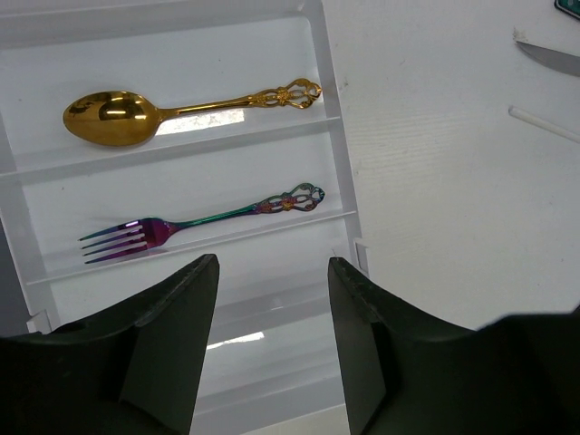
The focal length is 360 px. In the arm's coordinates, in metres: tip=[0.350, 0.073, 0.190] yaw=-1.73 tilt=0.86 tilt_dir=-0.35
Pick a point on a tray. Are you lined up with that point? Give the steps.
Tray: pixel (179, 53)
Where the gripper would land if lowered vertically: (239, 232)
Gap right in the picture ≈ -0.049 m
Gap up in the picture ≈ 0.150 m
Picture right, in the arm's axes = (cos(yaw), sin(yaw)) = (cos(-1.73), sin(-1.73)) = (-0.159, -0.987)
Picture up, in the arm's axes = (-sin(yaw), cos(yaw)) = (0.987, -0.159)
Move = gap right · picture right + gap up · picture up = -0.049 · (-0.159, -0.987) + 0.150 · (0.987, -0.159) = (0.156, 0.025) m
Target = tip + move = (0.350, 0.073) + (0.156, 0.025) = (0.506, 0.098) m
Length of the move = √(0.156² + 0.025²) = 0.158 m
Lined up (within 0.02 m)? 0.158 ≥ 0.02, so no
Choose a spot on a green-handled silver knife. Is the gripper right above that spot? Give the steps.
Green-handled silver knife: pixel (565, 62)
Where the gripper would land if lowered vertically: (239, 232)
Gap right in the picture ≈ 0.337 m
Gap up in the picture ≈ 0.175 m
Picture right, in the arm's axes = (cos(yaw), sin(yaw)) = (cos(-1.73), sin(-1.73)) = (-0.159, -0.987)
Picture up, in the arm's axes = (-sin(yaw), cos(yaw)) = (0.987, -0.159)
Move = gap right · picture right + gap up · picture up = 0.337 · (-0.159, -0.987) + 0.175 · (0.987, -0.159) = (0.119, -0.360) m
Target = tip + move = (0.350, 0.073) + (0.119, -0.360) = (0.469, -0.287) m
Length of the move = √(0.119² + (-0.360)²) = 0.379 m
Lined up (within 0.02 m)? 0.379 ≥ 0.02, so no
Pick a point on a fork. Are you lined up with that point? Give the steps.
Fork: pixel (146, 233)
Where the gripper would land if lowered vertically: (239, 232)
Gap right in the picture ≈ -0.078 m
Gap up in the picture ≈ 0.001 m
Picture right, in the arm's axes = (cos(yaw), sin(yaw)) = (cos(-1.73), sin(-1.73)) = (-0.159, -0.987)
Picture up, in the arm's axes = (-sin(yaw), cos(yaw)) = (0.987, -0.159)
Move = gap right · picture right + gap up · picture up = -0.078 · (-0.159, -0.987) + 0.001 · (0.987, -0.159) = (0.013, 0.077) m
Target = tip + move = (0.350, 0.073) + (0.013, 0.077) = (0.363, 0.150) m
Length of the move = √(0.013² + 0.077²) = 0.078 m
Lined up (within 0.02 m)? 0.078 ≥ 0.02, so no
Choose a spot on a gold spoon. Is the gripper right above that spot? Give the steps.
Gold spoon: pixel (113, 118)
Where the gripper would land if lowered vertically: (239, 232)
Gap right in the picture ≈ -0.096 m
Gap up in the picture ≈ 0.089 m
Picture right, in the arm's axes = (cos(yaw), sin(yaw)) = (cos(-1.73), sin(-1.73)) = (-0.159, -0.987)
Picture up, in the arm's axes = (-sin(yaw), cos(yaw)) = (0.987, -0.159)
Move = gap right · picture right + gap up · picture up = -0.096 · (-0.159, -0.987) + 0.089 · (0.987, -0.159) = (0.103, 0.081) m
Target = tip + move = (0.350, 0.073) + (0.103, 0.081) = (0.453, 0.154) m
Length of the move = √(0.103² + 0.081²) = 0.131 m
Lined up (within 0.02 m)? 0.131 ≥ 0.02, so no
